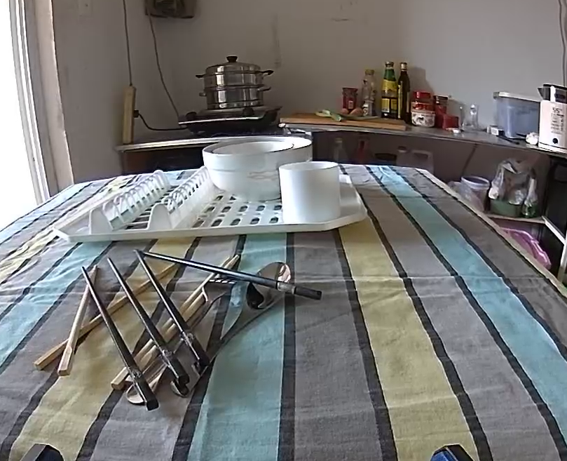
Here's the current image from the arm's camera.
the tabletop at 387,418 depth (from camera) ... 0.207 m
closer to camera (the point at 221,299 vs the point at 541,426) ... the point at 541,426
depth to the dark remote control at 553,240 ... no dark remote control visible
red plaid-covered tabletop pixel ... red plaid-covered tabletop not visible
